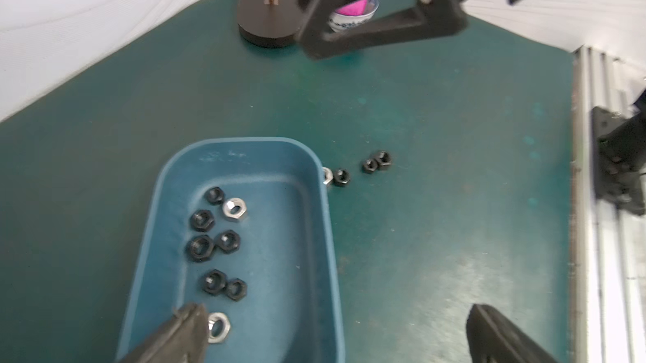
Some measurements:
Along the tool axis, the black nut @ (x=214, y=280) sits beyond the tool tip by 0.138 m.
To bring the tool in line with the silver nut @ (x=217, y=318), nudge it left.
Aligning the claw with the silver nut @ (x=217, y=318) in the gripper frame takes 0.114 m left and 0.152 m down.
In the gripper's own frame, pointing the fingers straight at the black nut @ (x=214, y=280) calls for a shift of 0.125 m left and 0.137 m down.
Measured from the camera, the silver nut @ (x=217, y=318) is 0.261 m away.
